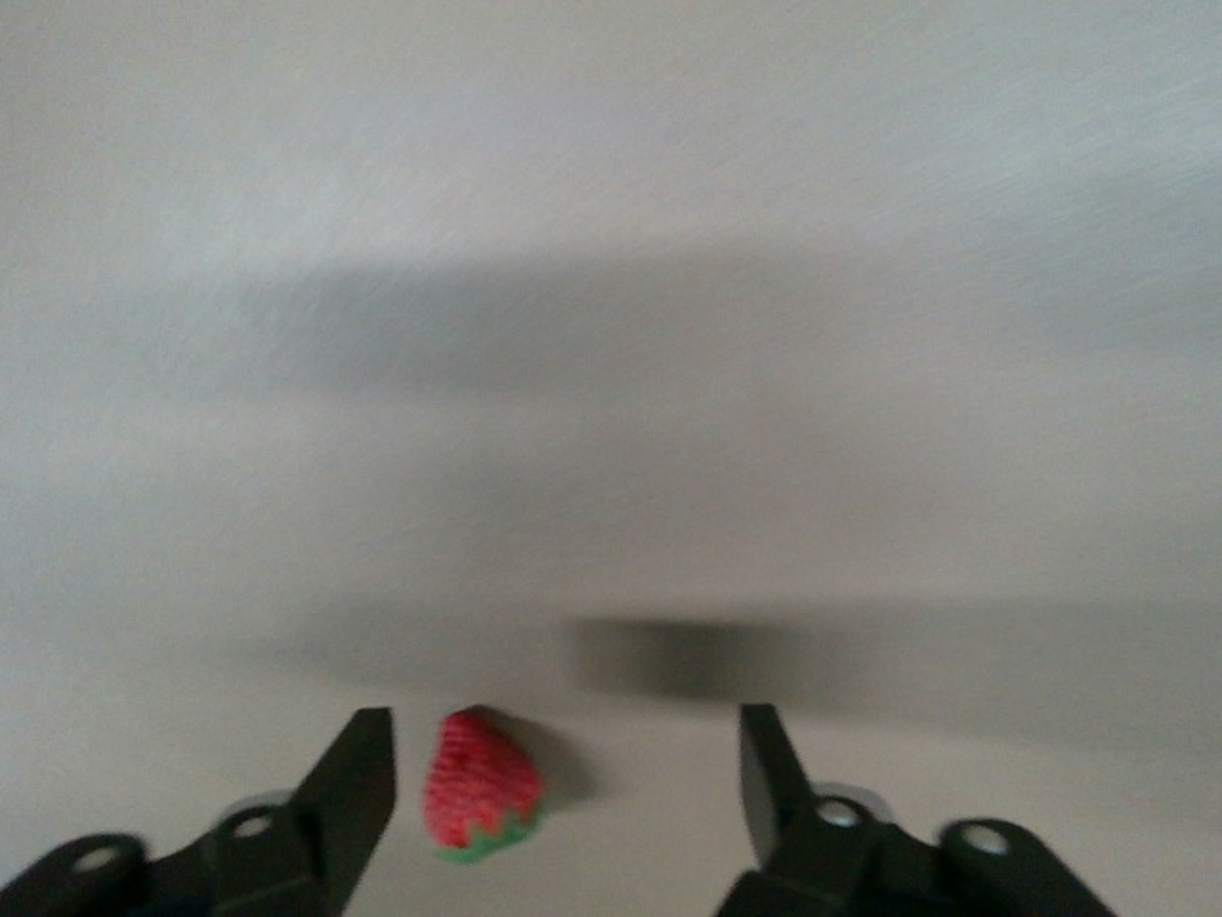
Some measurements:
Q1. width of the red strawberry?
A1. 3.0 cm

